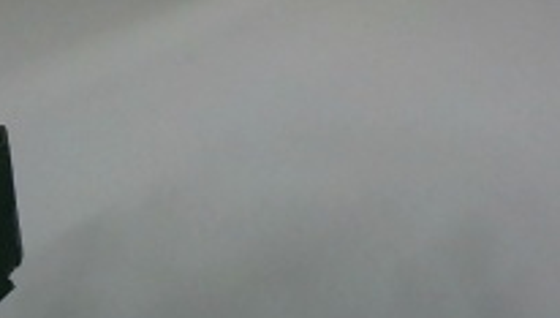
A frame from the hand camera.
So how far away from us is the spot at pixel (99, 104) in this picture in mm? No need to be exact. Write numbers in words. One hundred eighty-six millimetres.
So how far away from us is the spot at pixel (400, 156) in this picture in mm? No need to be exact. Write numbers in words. One hundred eighty-two millimetres.
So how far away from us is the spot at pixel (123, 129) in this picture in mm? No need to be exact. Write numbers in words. One hundred eighty-one millimetres.
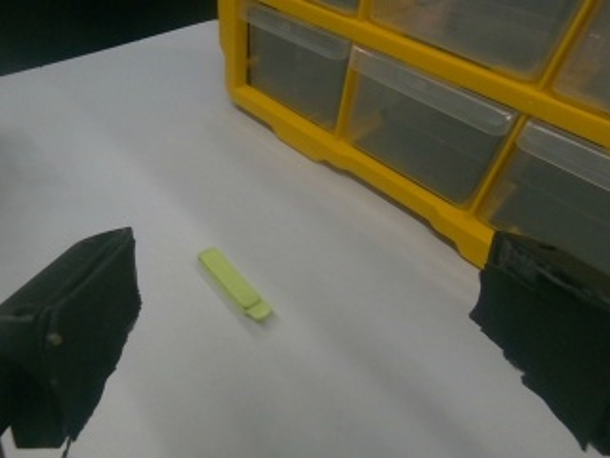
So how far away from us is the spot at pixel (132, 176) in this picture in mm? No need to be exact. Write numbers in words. Three hundred twenty-nine millimetres.
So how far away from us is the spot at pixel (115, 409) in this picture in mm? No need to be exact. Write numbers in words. Two hundred four millimetres.
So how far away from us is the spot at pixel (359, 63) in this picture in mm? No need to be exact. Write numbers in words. Two hundred ninety millimetres.
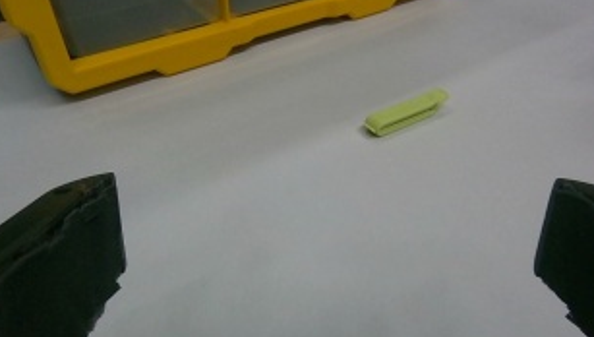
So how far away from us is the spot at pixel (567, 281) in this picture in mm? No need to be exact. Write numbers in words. Eighty-one millimetres.
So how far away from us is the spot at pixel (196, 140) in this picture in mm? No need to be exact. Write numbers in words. Two hundred sixty-two millimetres.
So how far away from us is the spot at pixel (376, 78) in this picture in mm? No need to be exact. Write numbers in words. Three hundred twenty-six millimetres.
